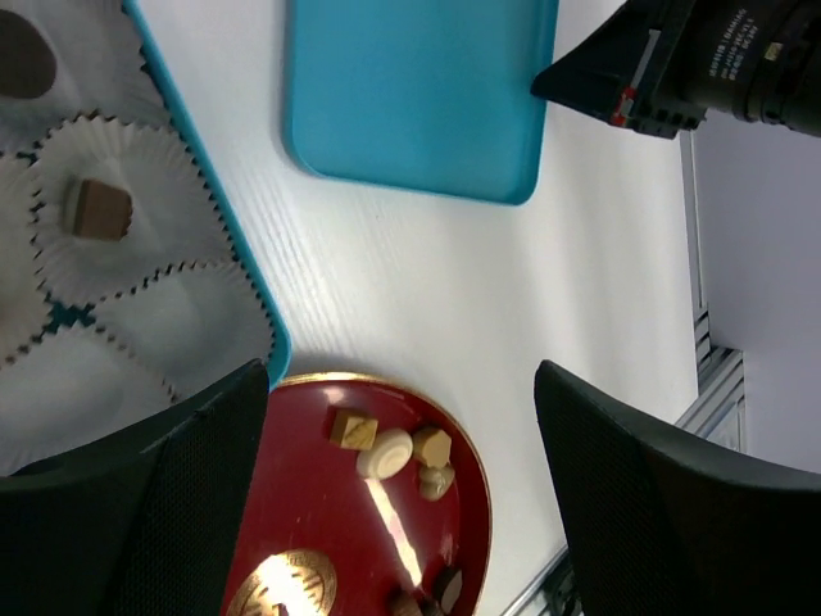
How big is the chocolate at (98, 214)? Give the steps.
Actual size ≈ 2.2 cm
Endpoints: (96, 239), (102, 183)
Size in pixels = √((102 - 96)² + (239 - 183)²) = 56 px
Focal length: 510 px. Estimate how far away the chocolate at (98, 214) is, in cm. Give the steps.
Distance from the camera = focal length · actual size / size in pixels = 510 · 2.2 / 56 = 20.0 cm
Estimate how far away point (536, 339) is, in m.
0.404
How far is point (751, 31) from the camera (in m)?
0.232
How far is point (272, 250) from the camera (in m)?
0.264
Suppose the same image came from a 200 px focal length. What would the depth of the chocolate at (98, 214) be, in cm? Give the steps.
Distance from the camera = focal length · actual size / size in pixels = 200 · 2.2 / 56 = 7.9 cm
